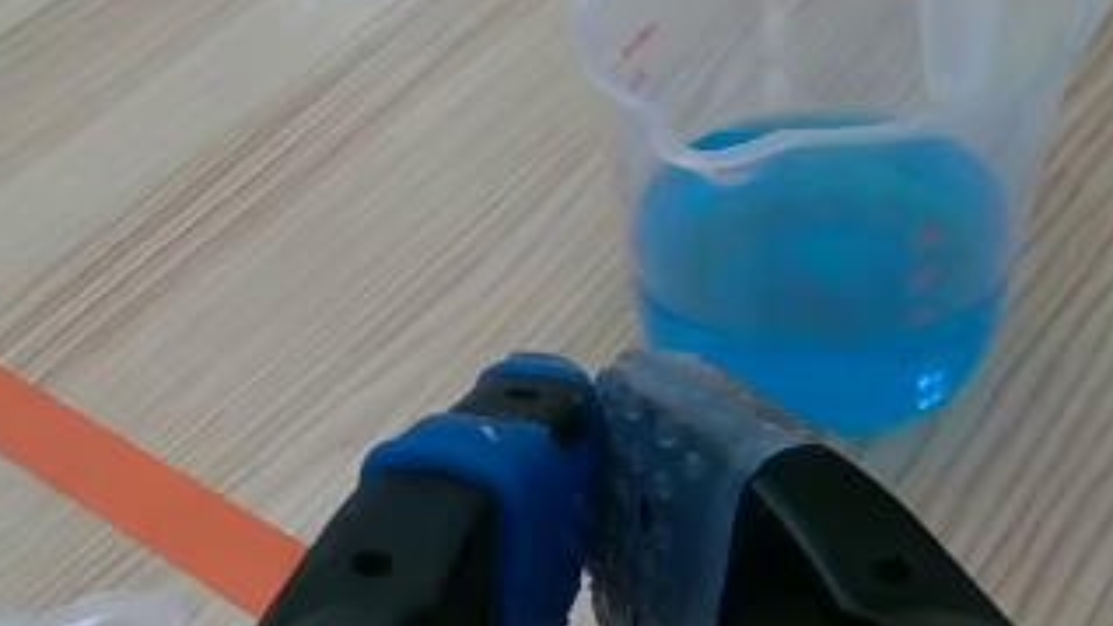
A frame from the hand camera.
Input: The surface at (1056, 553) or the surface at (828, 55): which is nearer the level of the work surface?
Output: the surface at (1056, 553)
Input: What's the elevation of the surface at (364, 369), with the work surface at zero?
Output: 0 millimeters
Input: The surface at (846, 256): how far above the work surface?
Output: 55 millimeters
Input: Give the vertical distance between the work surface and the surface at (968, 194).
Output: 60 millimeters
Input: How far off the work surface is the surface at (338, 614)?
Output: 153 millimeters
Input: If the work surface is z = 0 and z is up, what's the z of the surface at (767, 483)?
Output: 143 millimeters
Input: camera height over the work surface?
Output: 219 millimeters
